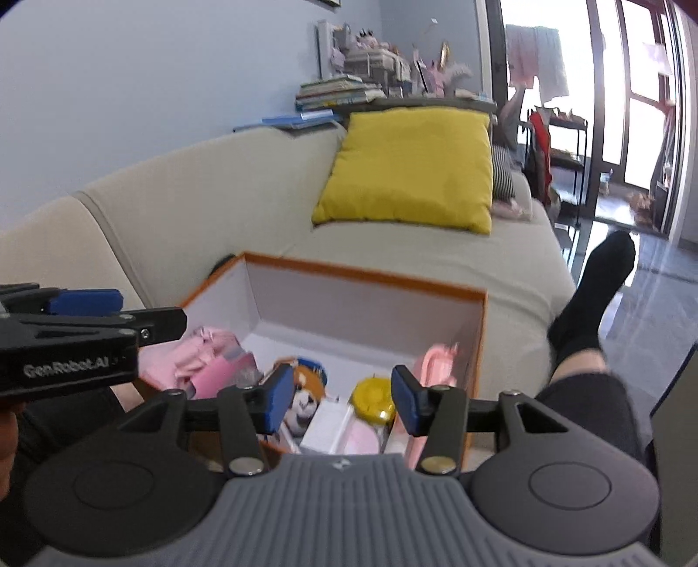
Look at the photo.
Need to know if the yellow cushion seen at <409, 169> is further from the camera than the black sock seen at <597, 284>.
yes
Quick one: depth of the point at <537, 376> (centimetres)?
about 36.1 cm
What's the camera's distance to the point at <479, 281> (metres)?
about 0.536 m
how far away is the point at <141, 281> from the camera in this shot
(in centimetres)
about 44.2 cm
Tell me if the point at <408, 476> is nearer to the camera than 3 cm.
no
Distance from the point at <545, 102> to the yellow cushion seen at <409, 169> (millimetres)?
about 2434 mm
